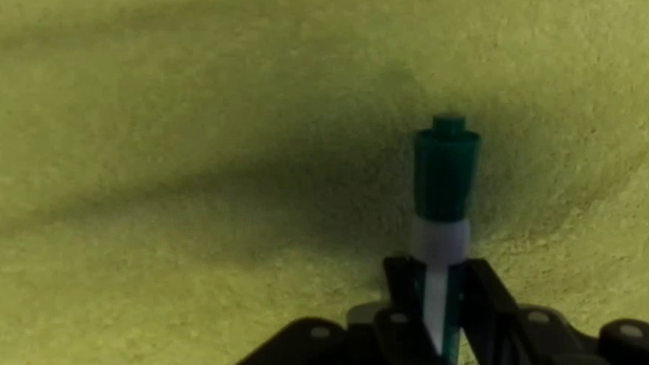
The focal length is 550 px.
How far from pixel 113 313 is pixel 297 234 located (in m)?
0.064

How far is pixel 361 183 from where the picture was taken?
0.579 ft

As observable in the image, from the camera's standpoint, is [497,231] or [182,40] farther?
[497,231]

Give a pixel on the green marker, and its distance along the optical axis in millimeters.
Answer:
(445, 178), 153 millimeters

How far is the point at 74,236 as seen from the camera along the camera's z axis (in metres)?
0.168

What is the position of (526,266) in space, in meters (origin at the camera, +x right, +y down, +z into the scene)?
(0.072, 0.030, 0.191)

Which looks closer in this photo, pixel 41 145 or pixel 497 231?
pixel 41 145

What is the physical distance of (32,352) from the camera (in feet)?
0.566

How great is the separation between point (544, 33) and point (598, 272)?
87mm

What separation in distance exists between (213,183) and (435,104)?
7.4cm

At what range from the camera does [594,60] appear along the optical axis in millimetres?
180

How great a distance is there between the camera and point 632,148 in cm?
18.8

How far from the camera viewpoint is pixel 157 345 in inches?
7.01

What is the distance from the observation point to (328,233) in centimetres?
17.8

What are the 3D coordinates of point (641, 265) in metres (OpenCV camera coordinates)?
(0.117, 0.031, 0.198)

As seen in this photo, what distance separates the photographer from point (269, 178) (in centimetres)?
17.2

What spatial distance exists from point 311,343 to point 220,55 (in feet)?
0.298
